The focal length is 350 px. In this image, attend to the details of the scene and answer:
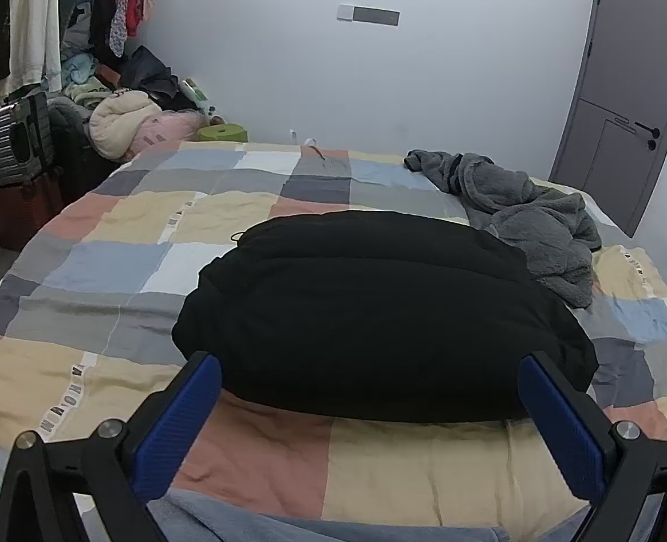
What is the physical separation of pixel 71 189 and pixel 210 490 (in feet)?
6.157

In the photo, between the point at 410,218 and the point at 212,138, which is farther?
the point at 212,138

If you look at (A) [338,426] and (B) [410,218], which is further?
(B) [410,218]

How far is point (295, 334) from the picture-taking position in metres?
0.350

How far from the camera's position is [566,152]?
1855mm

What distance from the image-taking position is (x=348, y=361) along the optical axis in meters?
0.345

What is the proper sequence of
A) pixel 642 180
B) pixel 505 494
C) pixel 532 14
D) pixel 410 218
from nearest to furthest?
pixel 505 494 < pixel 410 218 < pixel 642 180 < pixel 532 14

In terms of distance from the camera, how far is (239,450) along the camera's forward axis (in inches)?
14.89

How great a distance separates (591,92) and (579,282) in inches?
69.52

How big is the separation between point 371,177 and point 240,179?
387 millimetres

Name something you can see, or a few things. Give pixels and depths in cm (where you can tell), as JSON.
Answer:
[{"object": "grey suitcase", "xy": [9, 144]}, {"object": "grey door", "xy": [642, 82], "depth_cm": 106.7}, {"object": "black garment", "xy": [378, 310], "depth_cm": 36.7}, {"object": "patchwork quilt", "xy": [142, 213], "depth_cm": 76.7}, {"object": "crumpled grey fleece garment", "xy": [533, 218], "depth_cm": 71.7}]

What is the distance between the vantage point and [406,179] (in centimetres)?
104.4

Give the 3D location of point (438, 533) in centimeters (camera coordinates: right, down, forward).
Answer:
(10.3, 28.5, 28.9)

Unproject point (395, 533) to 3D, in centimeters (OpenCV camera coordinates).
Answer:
(5.6, 27.8, 29.1)

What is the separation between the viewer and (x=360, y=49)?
1711mm

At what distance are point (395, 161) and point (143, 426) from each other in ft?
3.882

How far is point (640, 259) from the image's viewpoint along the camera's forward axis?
2.503 ft

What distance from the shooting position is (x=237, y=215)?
78.5 cm
